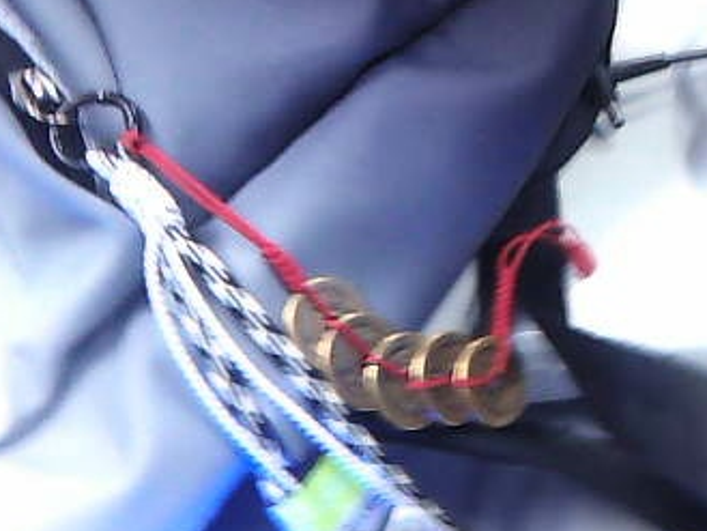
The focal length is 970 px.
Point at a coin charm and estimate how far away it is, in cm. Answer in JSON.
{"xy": [495, 400], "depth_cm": 26.7}
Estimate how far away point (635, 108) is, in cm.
39.5
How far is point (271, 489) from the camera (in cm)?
23.9
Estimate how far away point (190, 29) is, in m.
0.276
